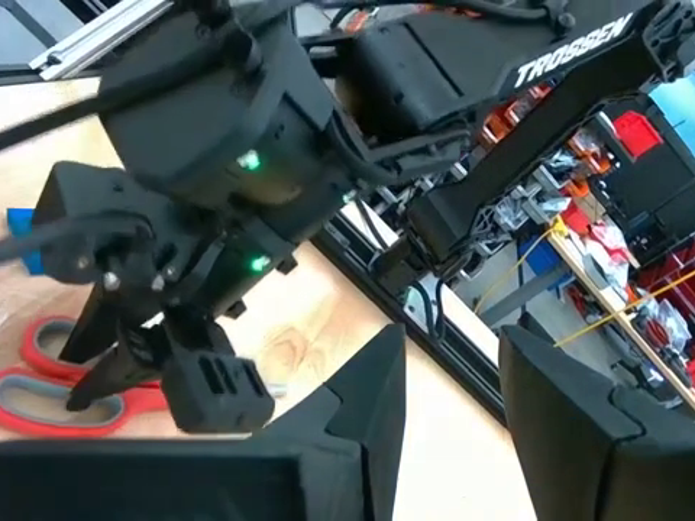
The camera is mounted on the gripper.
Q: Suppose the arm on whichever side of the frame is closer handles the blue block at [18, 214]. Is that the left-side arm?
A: Yes
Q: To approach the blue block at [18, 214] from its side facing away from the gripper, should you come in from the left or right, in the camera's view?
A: Left
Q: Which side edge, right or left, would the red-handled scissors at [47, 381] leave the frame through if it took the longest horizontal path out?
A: Right
